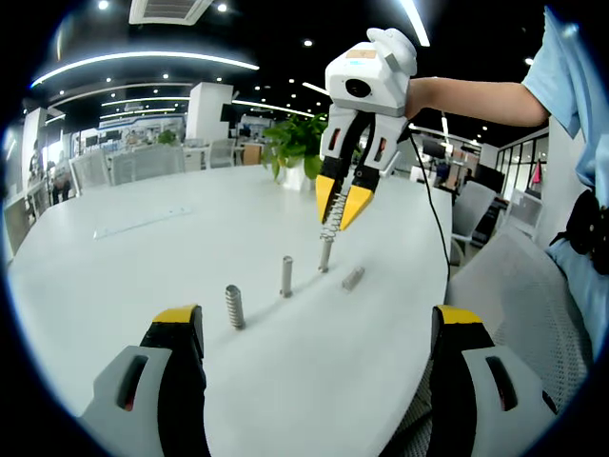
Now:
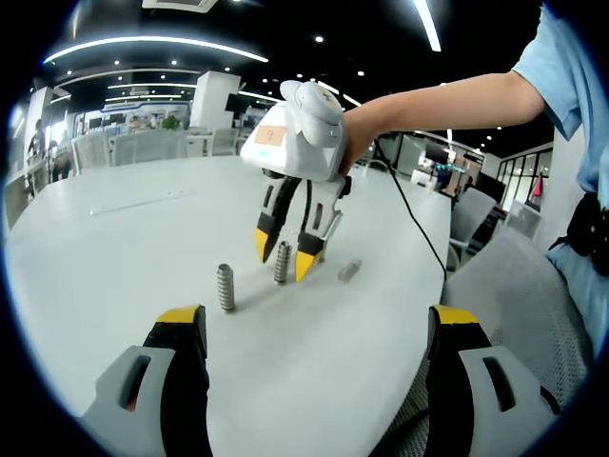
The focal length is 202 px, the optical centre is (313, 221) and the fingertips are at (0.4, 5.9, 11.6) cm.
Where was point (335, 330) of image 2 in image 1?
[341, 339]
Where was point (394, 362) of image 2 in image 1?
[400, 365]
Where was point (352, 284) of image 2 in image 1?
[356, 292]
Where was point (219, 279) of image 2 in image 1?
[227, 299]
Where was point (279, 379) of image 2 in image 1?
[288, 388]
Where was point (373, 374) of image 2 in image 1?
[380, 379]
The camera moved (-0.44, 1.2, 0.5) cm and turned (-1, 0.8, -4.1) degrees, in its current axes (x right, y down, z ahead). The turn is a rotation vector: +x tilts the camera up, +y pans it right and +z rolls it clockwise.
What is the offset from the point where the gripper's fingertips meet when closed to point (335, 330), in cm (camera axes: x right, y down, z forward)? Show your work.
Same point in image 1: (341, 339)
Lens distortion: too large to triangulate
Estimated depth ≈ 19.1 cm
Right of the camera ≈ 2.3 cm
Down from the camera ≈ 11.5 cm
Offset = (right, down, depth) − fingertips = (2.3, 11.5, 19.1) − (0.4, 5.9, 11.6) = (1.9, 5.6, 7.5) cm
Between the fingers? no
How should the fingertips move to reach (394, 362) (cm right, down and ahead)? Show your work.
Same point in image 1: (400, 365)
Lens distortion: too large to triangulate
Estimated depth ≈ 15.7 cm
Right of the camera ≈ 8.3 cm
Down from the camera ≈ 14.3 cm
Offset = (right, down, depth) − fingertips = (8.3, 14.3, 15.7) − (0.4, 5.9, 11.6) = (7.9, 8.4, 4.1) cm
Between the fingers? no
